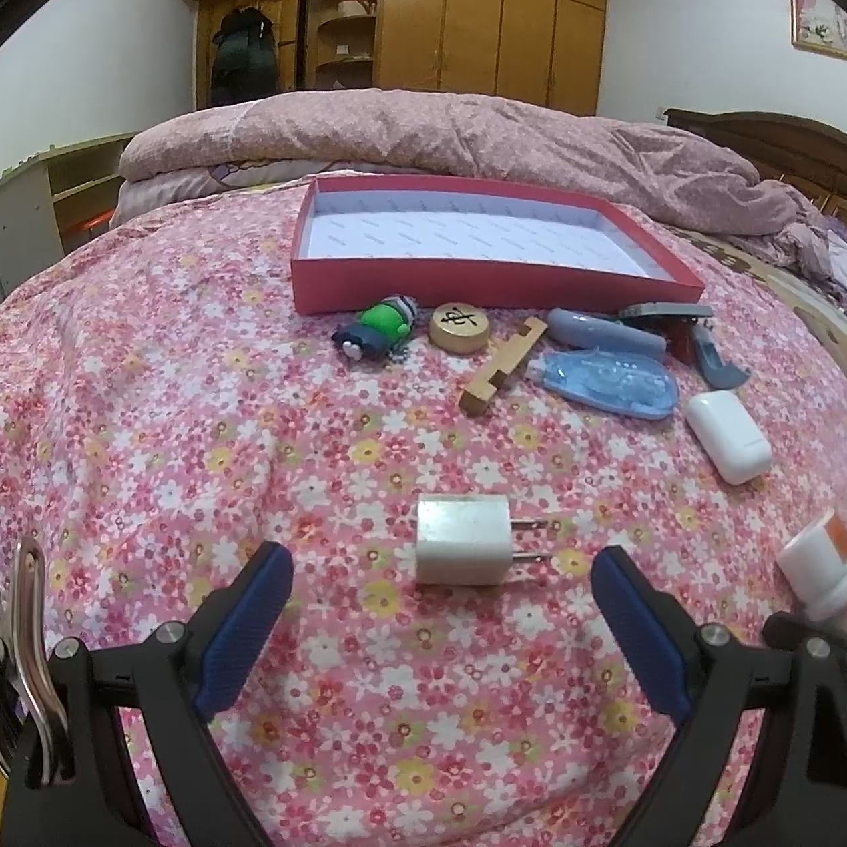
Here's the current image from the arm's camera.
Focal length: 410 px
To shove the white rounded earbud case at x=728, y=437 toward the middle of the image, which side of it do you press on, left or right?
right
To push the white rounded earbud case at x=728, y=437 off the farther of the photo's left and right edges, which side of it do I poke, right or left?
right
